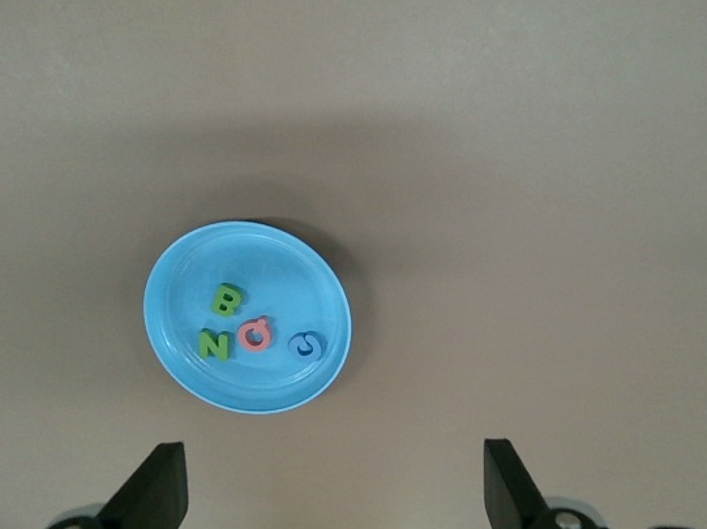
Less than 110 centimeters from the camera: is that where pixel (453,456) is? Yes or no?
yes
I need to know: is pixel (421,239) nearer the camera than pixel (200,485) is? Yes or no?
yes
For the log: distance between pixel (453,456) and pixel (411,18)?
42.6 centimeters
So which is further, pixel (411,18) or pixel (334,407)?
pixel (334,407)
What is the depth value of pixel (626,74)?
40.1 centimeters
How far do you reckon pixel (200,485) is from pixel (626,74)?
59.5 centimeters
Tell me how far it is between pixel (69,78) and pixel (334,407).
39.7 centimeters
